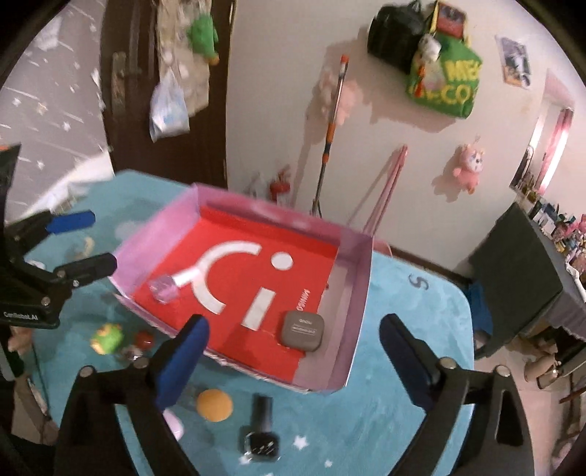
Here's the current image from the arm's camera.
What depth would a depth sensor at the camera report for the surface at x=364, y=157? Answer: ~109.0 cm
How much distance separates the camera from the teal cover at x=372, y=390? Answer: ~22.6 cm
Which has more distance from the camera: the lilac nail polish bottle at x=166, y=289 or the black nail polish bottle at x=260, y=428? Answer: the lilac nail polish bottle
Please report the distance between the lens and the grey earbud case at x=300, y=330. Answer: ~25.5 cm
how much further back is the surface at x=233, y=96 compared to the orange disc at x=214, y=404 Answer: ~88.7 cm
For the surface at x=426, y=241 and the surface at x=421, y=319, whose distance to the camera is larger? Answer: the surface at x=426, y=241
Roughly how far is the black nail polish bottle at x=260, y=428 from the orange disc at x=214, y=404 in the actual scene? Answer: ~5.4 cm
